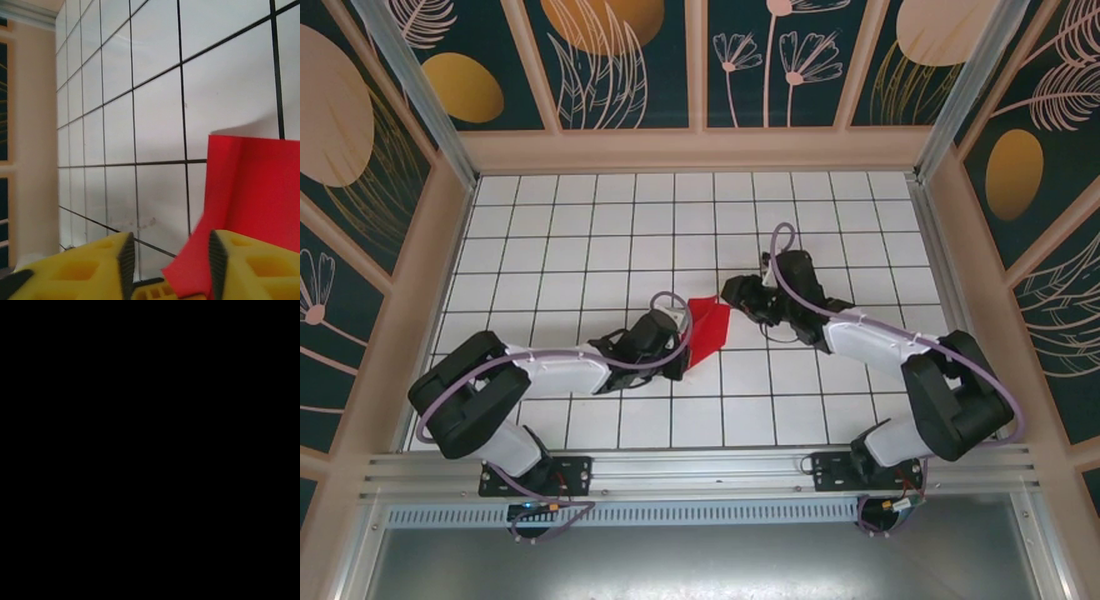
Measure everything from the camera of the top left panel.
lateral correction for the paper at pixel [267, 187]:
Right.
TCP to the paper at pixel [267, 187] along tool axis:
0.080 m.
